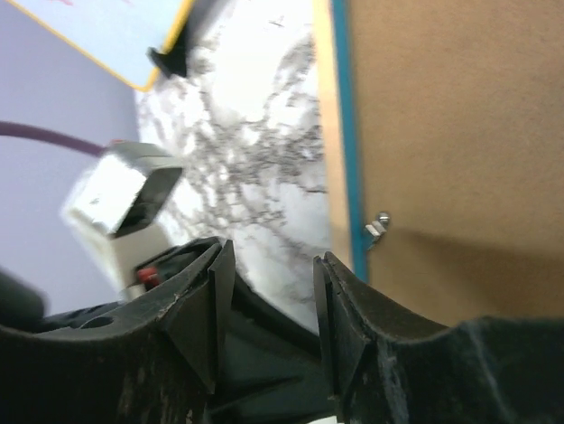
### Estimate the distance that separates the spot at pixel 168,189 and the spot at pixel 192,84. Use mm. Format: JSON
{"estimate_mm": 209}

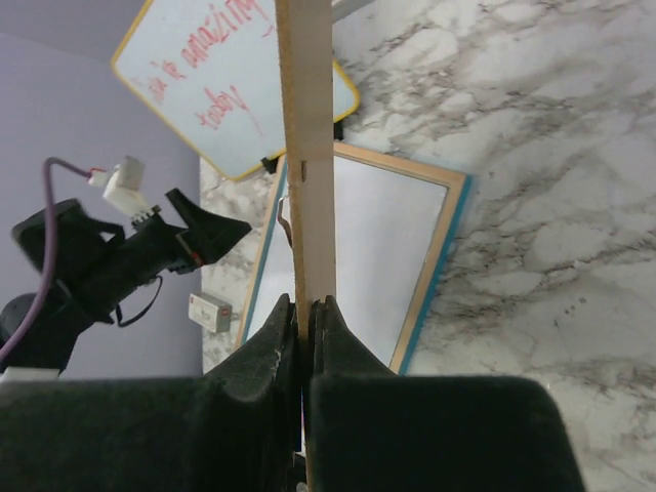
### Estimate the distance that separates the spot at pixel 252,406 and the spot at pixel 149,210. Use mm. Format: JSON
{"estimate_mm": 499}

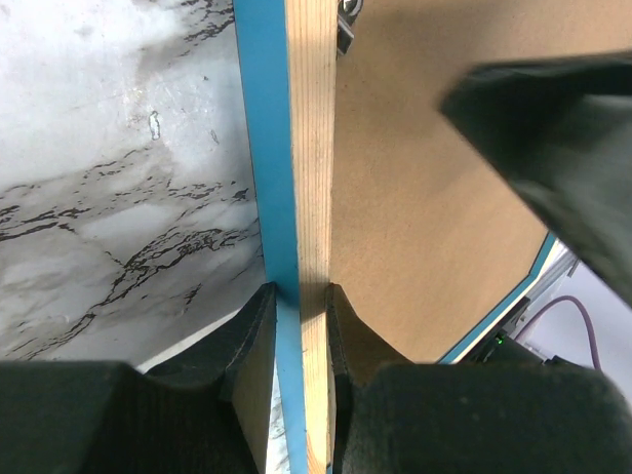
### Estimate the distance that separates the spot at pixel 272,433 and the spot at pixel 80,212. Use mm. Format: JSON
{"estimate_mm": 177}

